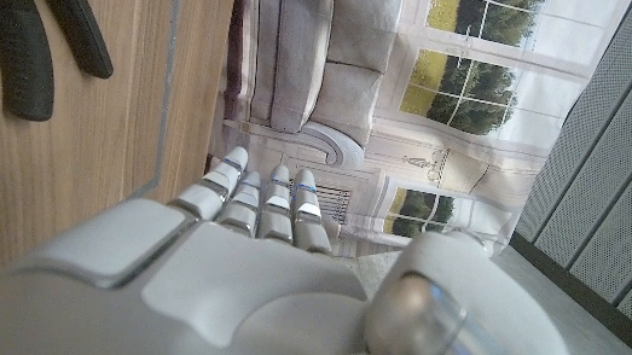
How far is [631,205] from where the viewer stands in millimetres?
1036

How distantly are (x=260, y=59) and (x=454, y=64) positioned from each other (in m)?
0.467

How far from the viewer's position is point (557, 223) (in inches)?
50.83

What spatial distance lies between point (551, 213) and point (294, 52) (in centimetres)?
149.6

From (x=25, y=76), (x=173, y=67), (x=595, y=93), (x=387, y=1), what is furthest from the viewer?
(x=595, y=93)

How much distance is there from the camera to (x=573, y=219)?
1.224m

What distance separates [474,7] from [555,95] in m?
0.294

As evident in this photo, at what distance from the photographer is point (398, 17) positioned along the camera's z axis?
59.0cm

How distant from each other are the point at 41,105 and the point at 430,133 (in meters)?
0.739

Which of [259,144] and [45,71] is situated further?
[259,144]

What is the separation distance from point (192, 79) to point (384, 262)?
27.42 inches

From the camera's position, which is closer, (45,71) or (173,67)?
(45,71)

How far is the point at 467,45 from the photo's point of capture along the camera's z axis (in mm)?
605

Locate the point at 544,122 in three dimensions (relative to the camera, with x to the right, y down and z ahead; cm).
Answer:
(58.7, -13.1, 66.6)

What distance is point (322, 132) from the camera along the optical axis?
0.713 m

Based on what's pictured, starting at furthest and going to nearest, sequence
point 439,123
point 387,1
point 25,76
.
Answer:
point 439,123
point 387,1
point 25,76

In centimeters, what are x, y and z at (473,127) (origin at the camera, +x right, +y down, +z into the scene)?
(40.1, -11.8, 66.7)

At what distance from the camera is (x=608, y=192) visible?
112.0 centimetres

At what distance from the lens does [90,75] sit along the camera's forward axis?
272 mm

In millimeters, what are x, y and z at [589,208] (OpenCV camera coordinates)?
(1249, 130, 1176)

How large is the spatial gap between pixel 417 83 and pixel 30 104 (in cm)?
66.2

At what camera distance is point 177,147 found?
0.519 metres
